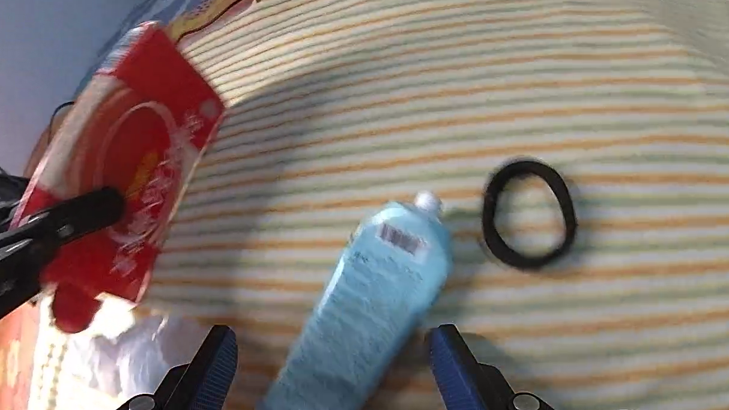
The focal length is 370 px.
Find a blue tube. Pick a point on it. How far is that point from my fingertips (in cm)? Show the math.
Where the fingertips would meet: pixel (337, 337), depth ≈ 12.9 cm
Blue tube: pixel (366, 317), depth ≈ 12.4 cm
Ahead = object depth - fingertip depth = 12.4 - 12.9 = -0.5 cm
Right of the fingertips ≈ 1.0 cm
Down from the fingertips ≈ -0.9 cm
Distance = sqrt(ahead^2 + right^2 + down^2) = sqrt((-0.5)^2 + 1.0^2 + (-0.9)^2) = 1.4 cm
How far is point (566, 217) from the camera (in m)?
0.109
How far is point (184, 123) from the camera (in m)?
0.191
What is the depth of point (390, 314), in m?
0.121
